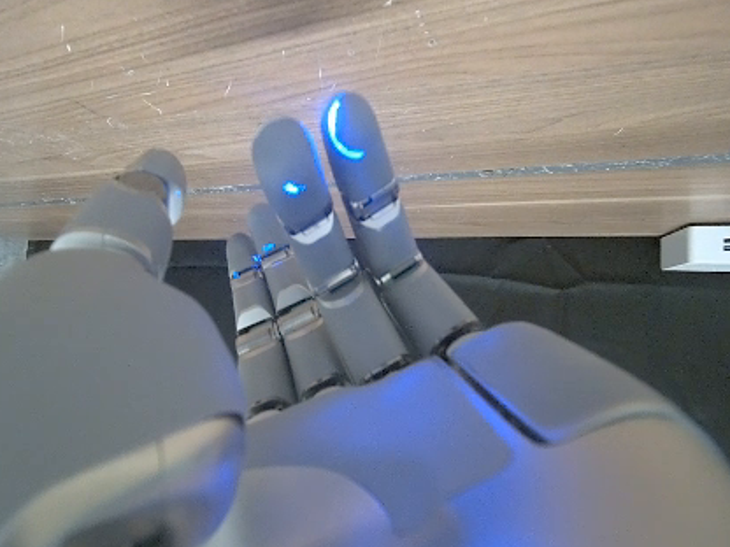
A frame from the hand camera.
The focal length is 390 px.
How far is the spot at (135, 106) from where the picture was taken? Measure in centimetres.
Its depth is about 28.7 centimetres.
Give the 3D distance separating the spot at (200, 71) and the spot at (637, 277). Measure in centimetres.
I'd say 61.9 centimetres.
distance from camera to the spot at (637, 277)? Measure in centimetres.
That's 60.9 centimetres.
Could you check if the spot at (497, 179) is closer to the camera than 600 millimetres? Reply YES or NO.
YES
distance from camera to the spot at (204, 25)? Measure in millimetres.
Estimated at 210 millimetres.
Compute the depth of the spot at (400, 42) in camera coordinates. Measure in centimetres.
About 22.7 centimetres.
